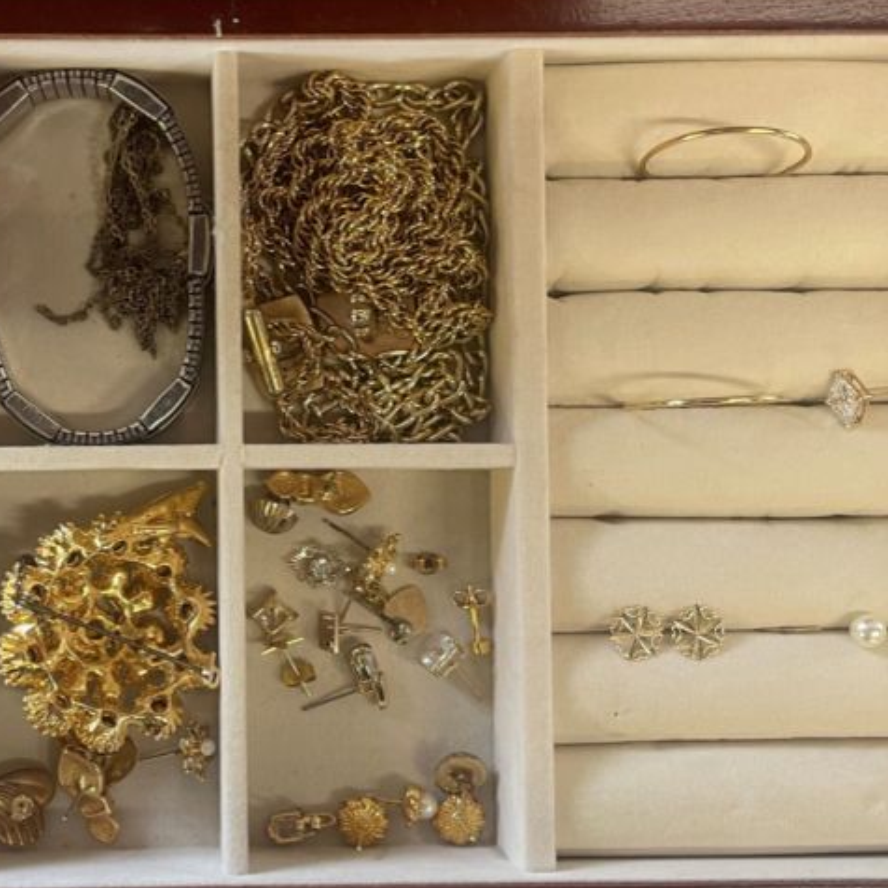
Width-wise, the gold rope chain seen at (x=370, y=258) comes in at 4.2 cm.
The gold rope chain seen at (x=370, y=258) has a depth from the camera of 31.0 cm.
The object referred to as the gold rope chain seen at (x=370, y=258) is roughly 6.3 cm long.
